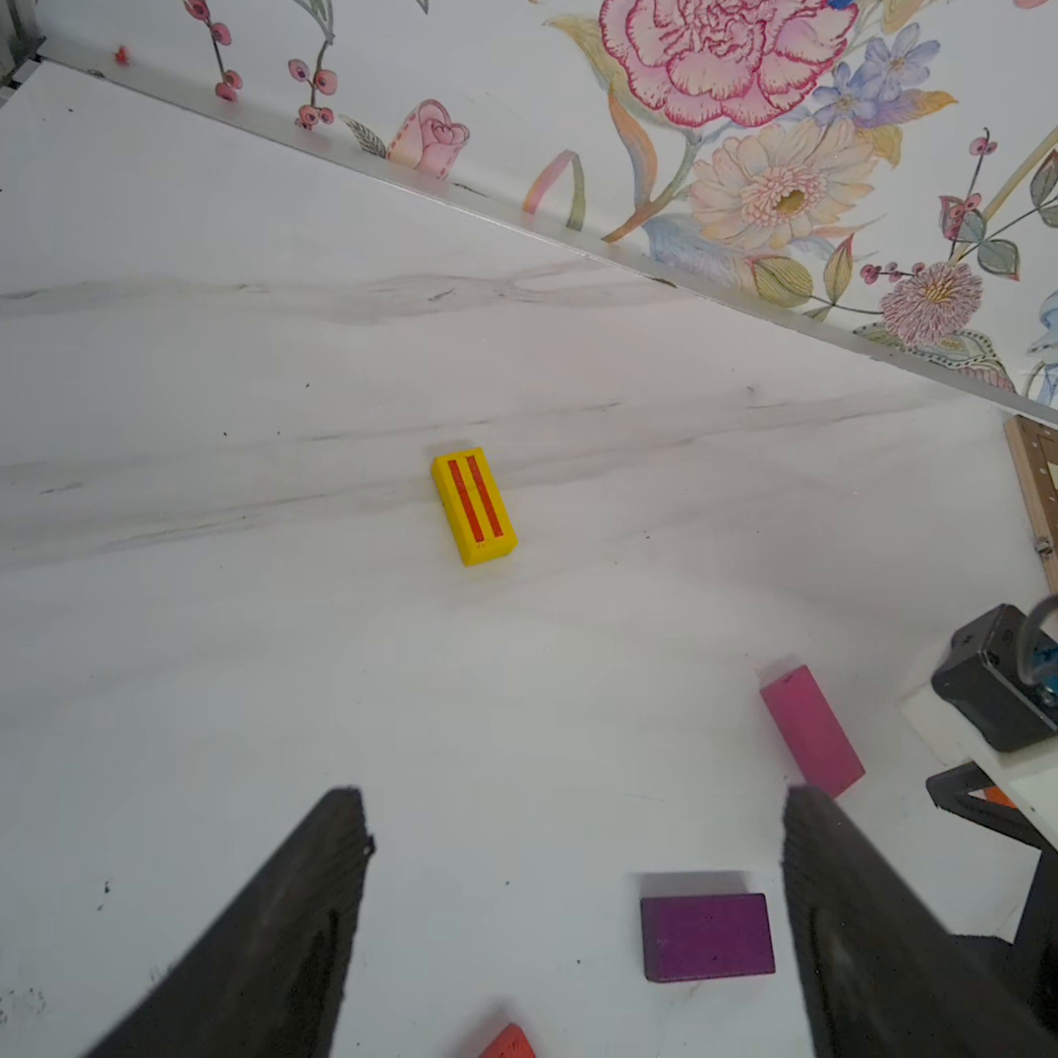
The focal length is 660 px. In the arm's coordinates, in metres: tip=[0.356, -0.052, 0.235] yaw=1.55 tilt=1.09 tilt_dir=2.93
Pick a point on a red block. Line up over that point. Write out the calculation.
Red block: at (797, 707)
Going straight down, the gripper lands at: (388, 890)
Error right in the image ≈ 0.205 m
Error up in the image ≈ 0.080 m
Image right, in the arm's axes = (cos(yaw), sin(yaw)) = (cos(1.55), sin(1.55)) = (0.021, 1.000)
Image up, in the arm's axes = (-sin(yaw), cos(yaw)) = (-1.000, 0.021)
Move = error right · image right + error up · image up = 0.205 · (0.021, 1.000) + 0.080 · (-1.000, 0.021) = (-0.076, 0.207) m
Goal = tip + move = (0.356, -0.052) + (-0.076, 0.207) = (0.280, 0.155) m
Length of the move = √((-0.076)² + 0.207²) = 0.221 m
Lined up to begin with (within 0.02 m)? 0.221 ≥ 0.02, so no
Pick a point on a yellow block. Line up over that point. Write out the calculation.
Yellow block: at (463, 478)
Going straight down, the gripper lands at: (388, 890)
Error right in the image ≈ 0.011 m
Error up in the image ≈ 0.177 m
Image right, in the arm's axes = (cos(yaw), sin(yaw)) = (cos(1.55), sin(1.55)) = (0.021, 1.000)
Image up, in the arm's axes = (-sin(yaw), cos(yaw)) = (-1.000, 0.021)
Move = error right · image right + error up · image up = 0.011 · (0.021, 1.000) + 0.177 · (-1.000, 0.021) = (-0.177, 0.015) m
Goal = tip + move = (0.356, -0.052) + (-0.177, 0.015) = (0.179, -0.037) m
Length of the move = √((-0.177)² + 0.015²) = 0.178 m
Lined up to begin with (within 0.02 m)? 0.178 ≥ 0.02, so no
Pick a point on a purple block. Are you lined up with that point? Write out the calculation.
Purple block: at (706, 937)
Going straight down, the gripper lands at: (388, 890)
Error right in the image ≈ 0.137 m
Error up in the image ≈ -0.016 m
Image right, in the arm's axes = (cos(yaw), sin(yaw)) = (cos(1.55), sin(1.55)) = (0.021, 1.000)
Image up, in the arm's axes = (-sin(yaw), cos(yaw)) = (-1.000, 0.021)
Move = error right · image right + error up · image up = 0.137 · (0.021, 1.000) + (-0.016) · (-1.000, 0.021) = (0.019, 0.137) m
Goal = tip + move = (0.356, -0.052) + (0.019, 0.137) = (0.375, 0.085) m
Length of the move = √(0.019² + 0.137²) = 0.138 m
Lined up (within 0.02 m)? 0.138 ≥ 0.02, so no
